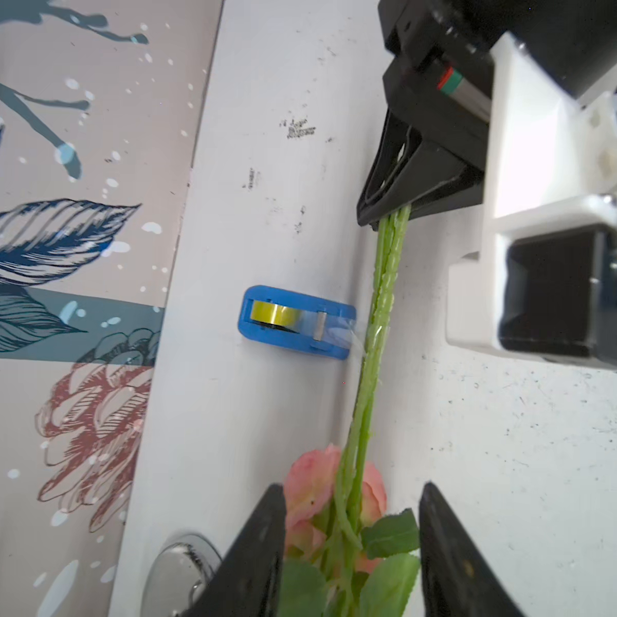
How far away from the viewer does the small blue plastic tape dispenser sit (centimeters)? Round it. about 34 centimetres
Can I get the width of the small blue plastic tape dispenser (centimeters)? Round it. about 5 centimetres
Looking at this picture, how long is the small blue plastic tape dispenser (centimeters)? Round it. about 12 centimetres
